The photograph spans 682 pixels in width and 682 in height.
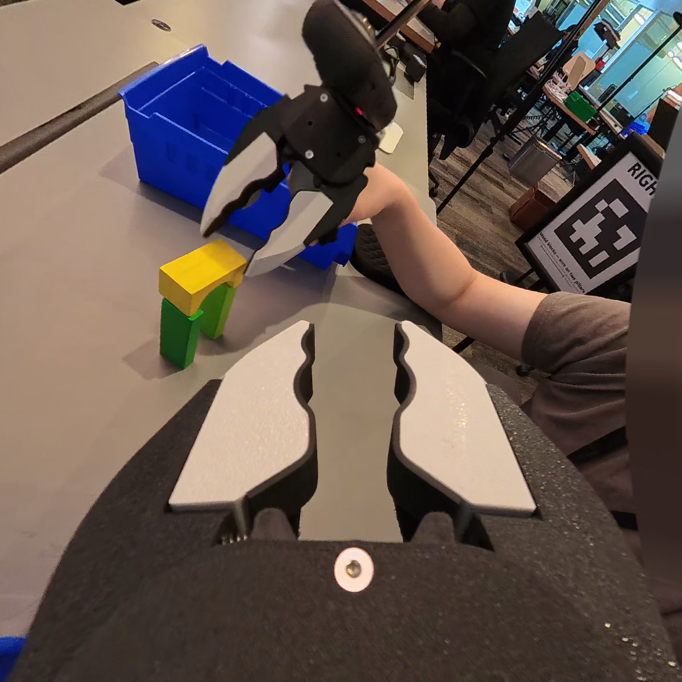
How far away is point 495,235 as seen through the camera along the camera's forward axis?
104.37 inches

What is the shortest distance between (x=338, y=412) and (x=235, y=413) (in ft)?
1.00

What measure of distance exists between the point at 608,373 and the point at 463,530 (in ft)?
1.41

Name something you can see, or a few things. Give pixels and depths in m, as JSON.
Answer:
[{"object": "yellow arch block", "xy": [201, 273], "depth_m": 0.253}, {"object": "grey worktop", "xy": [57, 251], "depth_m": 0.338}]

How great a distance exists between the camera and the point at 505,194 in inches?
129.36

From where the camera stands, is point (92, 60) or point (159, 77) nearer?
point (159, 77)

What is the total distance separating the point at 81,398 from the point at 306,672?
0.32 m

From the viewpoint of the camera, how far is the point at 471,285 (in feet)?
1.64

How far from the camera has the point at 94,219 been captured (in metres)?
0.37

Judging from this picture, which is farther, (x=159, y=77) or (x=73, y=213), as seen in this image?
(x=159, y=77)

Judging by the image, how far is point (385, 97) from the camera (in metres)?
0.21

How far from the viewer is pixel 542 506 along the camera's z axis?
0.06 meters

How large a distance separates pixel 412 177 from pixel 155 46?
0.61 meters

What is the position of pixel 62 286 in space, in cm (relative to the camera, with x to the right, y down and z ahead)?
(-26.3, -5.1, 32.3)

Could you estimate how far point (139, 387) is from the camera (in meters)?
0.31

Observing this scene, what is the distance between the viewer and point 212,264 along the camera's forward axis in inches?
10.31

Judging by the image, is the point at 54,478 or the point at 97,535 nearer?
the point at 97,535

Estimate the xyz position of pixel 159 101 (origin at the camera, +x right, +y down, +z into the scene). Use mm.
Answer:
(-218, -292, 410)
